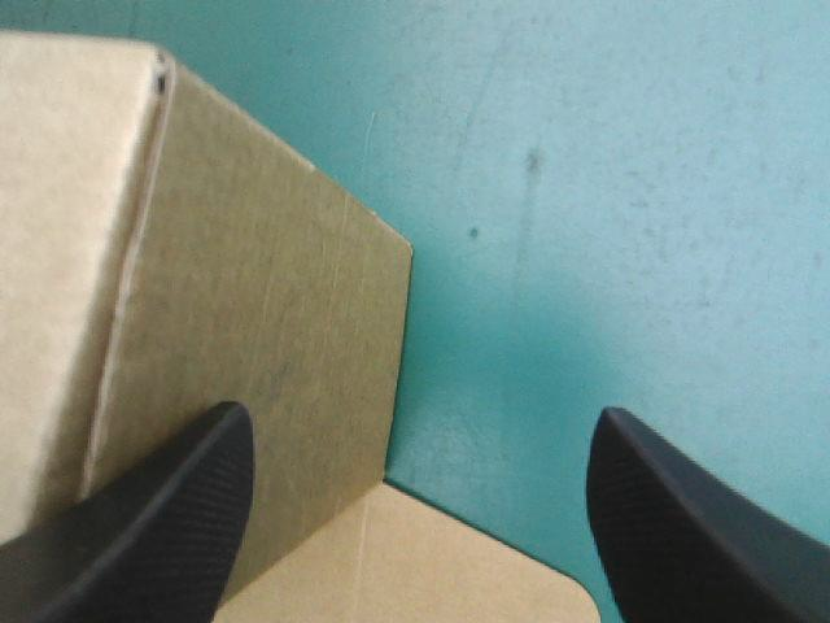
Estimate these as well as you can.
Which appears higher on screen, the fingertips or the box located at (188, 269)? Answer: the box located at (188, 269)
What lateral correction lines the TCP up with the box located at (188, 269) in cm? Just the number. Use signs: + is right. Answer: -3.9
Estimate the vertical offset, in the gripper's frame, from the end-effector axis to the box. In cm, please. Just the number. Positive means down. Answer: -3.7
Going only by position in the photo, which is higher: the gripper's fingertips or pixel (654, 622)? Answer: the gripper's fingertips
